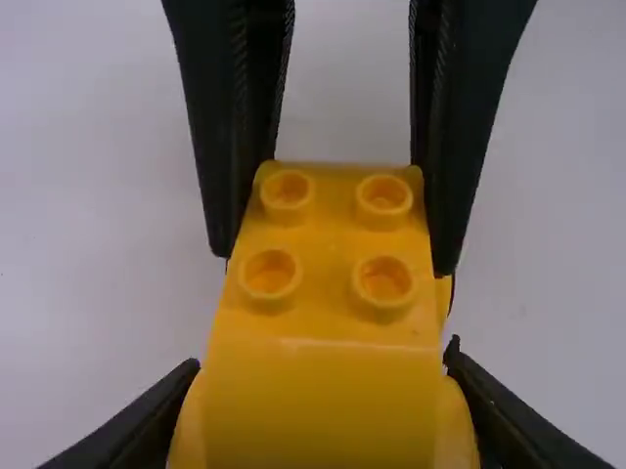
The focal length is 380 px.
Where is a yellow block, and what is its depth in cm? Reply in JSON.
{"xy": [320, 375], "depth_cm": 5.2}
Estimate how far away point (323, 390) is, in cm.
5.2
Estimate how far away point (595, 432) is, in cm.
9.7
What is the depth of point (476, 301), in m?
0.120
